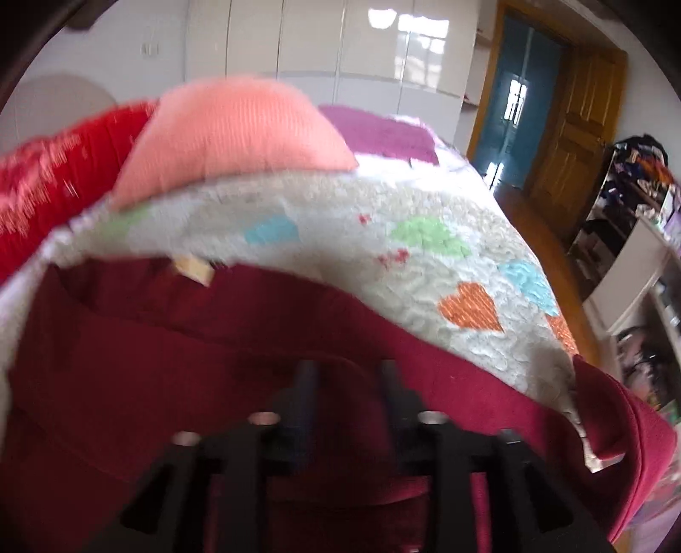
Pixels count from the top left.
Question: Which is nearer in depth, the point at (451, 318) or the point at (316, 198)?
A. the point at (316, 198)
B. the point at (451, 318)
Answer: B

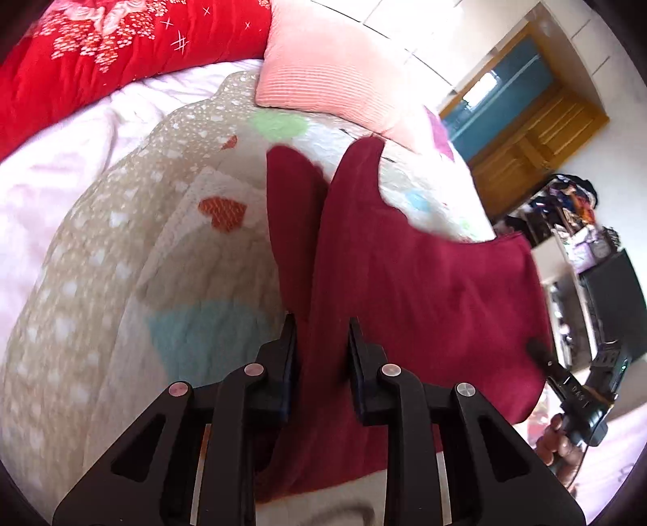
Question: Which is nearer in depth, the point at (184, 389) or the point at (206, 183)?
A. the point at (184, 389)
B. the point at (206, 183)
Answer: A

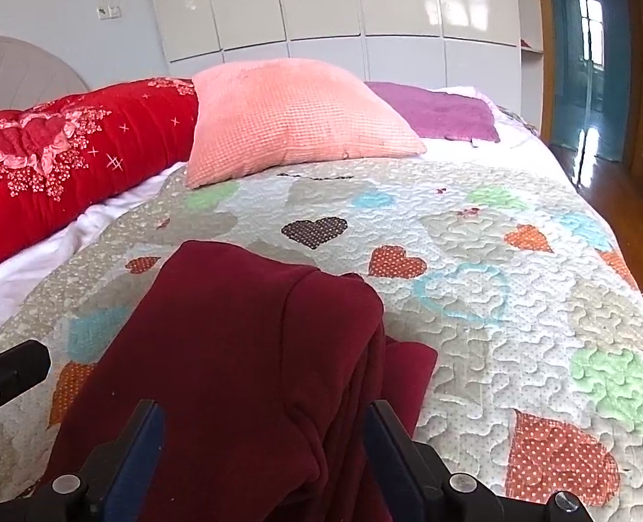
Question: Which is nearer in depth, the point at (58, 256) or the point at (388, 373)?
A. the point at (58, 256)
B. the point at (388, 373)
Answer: B

